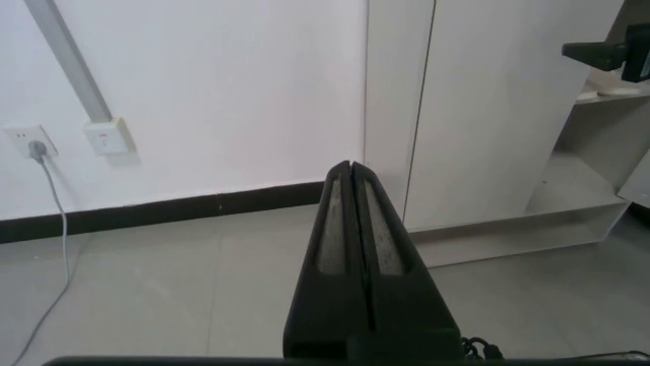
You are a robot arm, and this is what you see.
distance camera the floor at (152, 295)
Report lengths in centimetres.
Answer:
~65.0 centimetres
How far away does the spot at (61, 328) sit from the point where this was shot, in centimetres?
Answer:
~60.9 centimetres
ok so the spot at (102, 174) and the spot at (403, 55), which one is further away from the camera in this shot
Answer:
the spot at (102, 174)
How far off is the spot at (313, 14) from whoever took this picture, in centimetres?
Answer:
~57.0 centimetres
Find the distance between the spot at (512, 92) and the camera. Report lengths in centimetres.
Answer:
~43.5 centimetres
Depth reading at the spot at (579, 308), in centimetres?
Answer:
~60.6 centimetres
